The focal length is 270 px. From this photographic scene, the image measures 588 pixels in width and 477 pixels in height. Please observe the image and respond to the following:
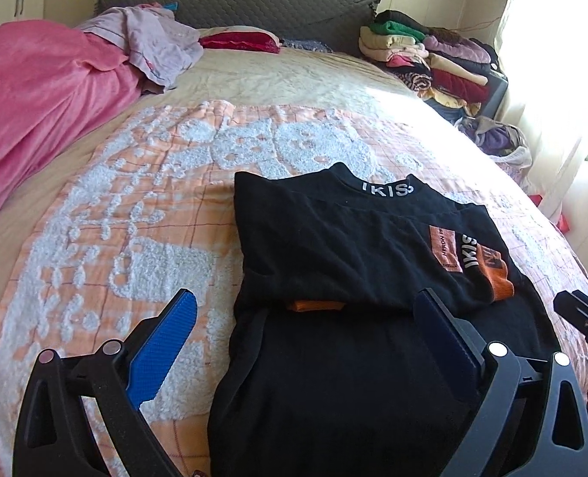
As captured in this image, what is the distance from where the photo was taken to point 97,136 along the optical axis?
15.76 inches

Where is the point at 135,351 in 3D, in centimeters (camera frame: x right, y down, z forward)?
(-4.9, 3.6, 6.7)

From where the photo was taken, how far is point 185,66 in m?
0.714

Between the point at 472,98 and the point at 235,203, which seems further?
the point at 472,98

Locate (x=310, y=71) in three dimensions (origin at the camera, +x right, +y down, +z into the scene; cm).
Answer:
(6.1, -65.2, 90.5)

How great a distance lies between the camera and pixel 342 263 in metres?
0.239

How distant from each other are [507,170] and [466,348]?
1645 mm

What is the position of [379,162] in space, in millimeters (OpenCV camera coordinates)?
(154, -135, 453)

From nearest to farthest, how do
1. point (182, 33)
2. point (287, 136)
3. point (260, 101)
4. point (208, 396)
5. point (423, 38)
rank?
point (208, 396), point (287, 136), point (260, 101), point (182, 33), point (423, 38)

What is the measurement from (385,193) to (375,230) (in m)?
0.095

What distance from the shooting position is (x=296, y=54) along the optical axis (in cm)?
118.3

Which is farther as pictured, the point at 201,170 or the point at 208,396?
the point at 201,170

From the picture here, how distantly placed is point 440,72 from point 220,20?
4.964 ft

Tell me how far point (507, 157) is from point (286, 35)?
1.638 meters

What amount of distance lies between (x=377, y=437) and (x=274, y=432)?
7.3 centimetres

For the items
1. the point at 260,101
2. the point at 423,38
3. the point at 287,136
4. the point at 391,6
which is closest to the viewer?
the point at 287,136

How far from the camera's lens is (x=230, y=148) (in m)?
0.405

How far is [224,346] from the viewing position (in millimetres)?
199

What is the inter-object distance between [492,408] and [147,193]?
1.198 feet

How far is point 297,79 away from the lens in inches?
30.94

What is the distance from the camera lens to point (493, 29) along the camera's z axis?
113.7cm

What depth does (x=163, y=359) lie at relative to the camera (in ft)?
0.261

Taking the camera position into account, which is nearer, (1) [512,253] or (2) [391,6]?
(1) [512,253]
